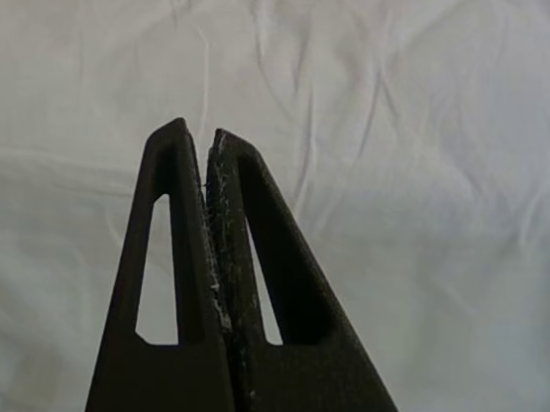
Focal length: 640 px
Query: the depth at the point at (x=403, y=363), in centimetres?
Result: 39.2 centimetres.
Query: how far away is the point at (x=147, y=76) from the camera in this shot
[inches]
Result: 12.7 inches.
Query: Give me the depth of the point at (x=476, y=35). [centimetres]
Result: 36.4 centimetres.
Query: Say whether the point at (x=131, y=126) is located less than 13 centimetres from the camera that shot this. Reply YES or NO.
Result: NO.
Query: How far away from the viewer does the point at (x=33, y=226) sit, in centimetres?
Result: 31.4 centimetres.
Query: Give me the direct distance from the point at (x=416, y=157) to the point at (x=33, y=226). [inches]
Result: 7.6 inches.
